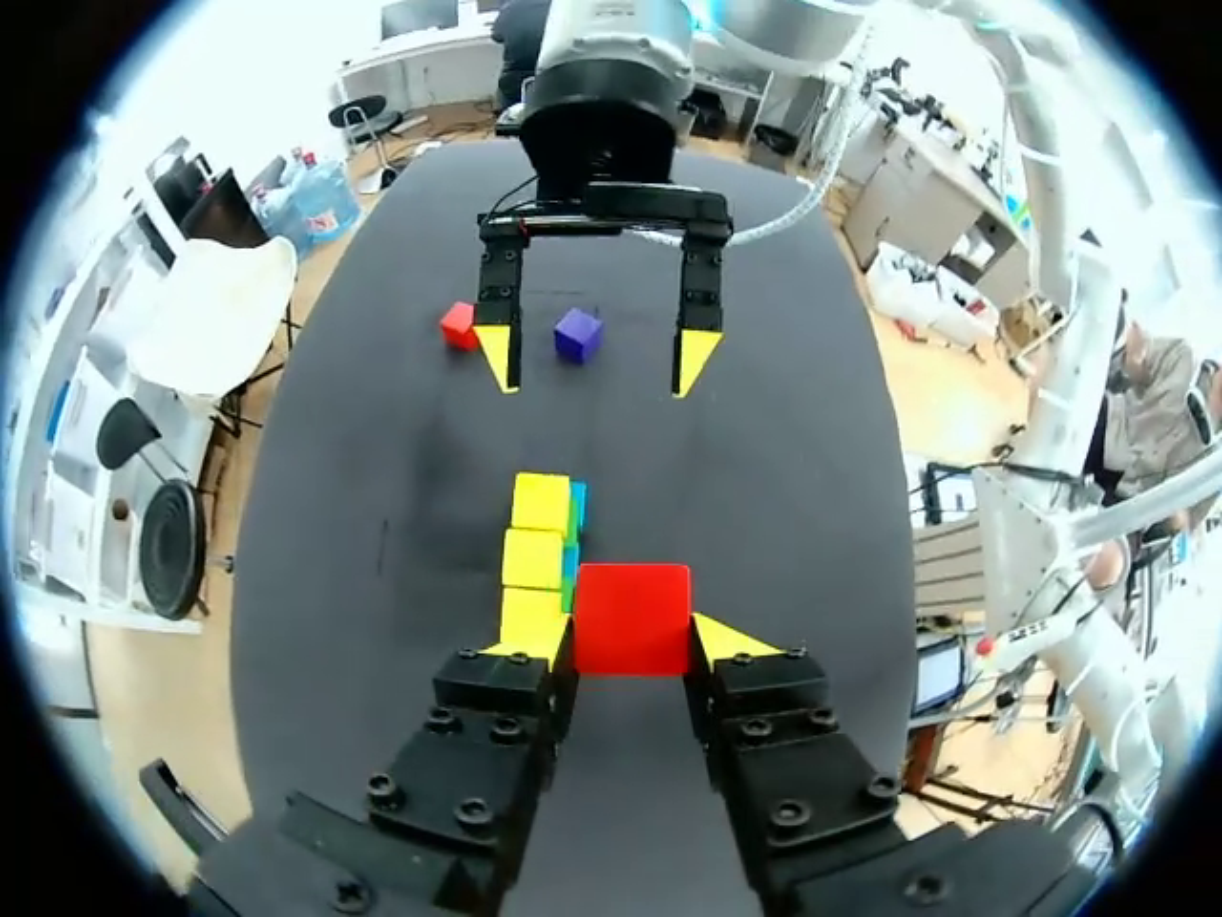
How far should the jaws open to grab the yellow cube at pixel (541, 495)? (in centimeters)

3.0cm wide.

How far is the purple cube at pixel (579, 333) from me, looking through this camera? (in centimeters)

Close to 32.5cm.

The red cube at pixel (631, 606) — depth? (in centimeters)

Depth: 10.6cm.

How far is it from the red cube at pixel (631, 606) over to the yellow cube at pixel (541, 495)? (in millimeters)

Straight line: 127mm.

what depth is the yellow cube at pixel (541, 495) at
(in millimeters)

That's 221mm.

